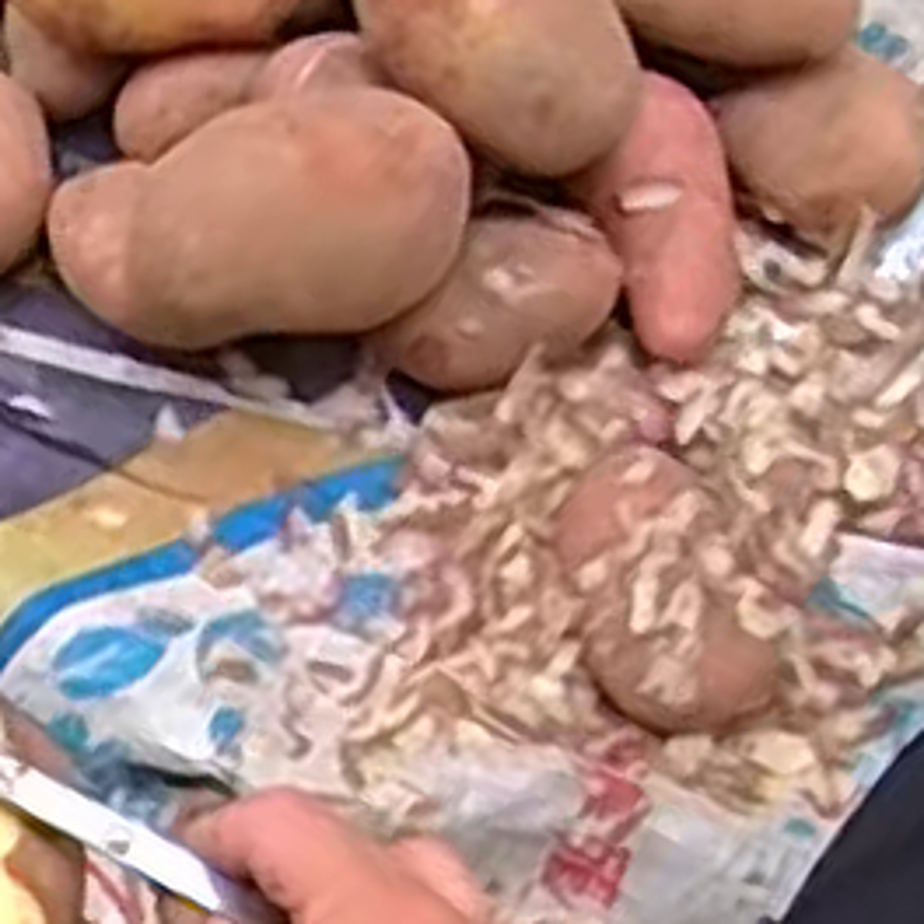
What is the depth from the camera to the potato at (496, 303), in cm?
82.2
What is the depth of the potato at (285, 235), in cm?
78.1
